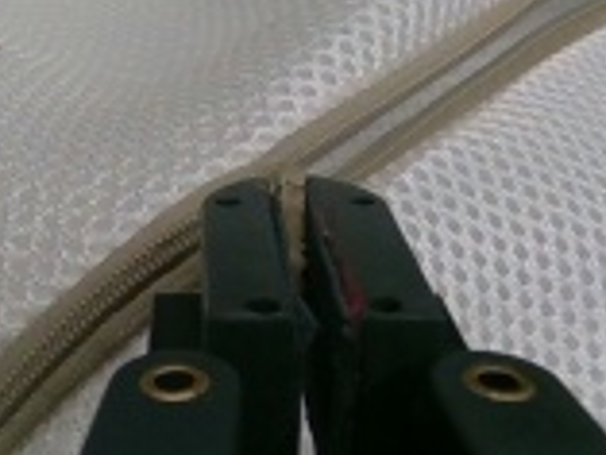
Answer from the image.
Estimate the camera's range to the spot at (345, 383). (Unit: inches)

3.2 in.

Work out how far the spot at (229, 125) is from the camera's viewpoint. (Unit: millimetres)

161 mm.

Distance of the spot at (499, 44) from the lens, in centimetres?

19.6 cm.

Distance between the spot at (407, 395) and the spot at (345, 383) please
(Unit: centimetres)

0.6 cm.

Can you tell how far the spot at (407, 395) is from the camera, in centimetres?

7.9 cm.

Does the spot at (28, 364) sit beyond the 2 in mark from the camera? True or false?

True.

